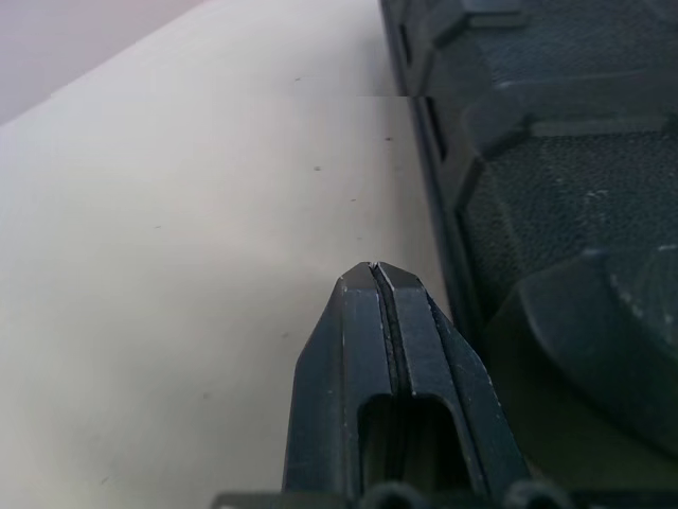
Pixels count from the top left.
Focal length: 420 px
What's the depth of the surface at x=387, y=220 in this frame?
~5.1 in

How distant is the surface at x=377, y=390 from the surface at x=387, y=220?
~3.1 in

How far does the camera sit from the surface at x=658, y=172?
~2.8 in

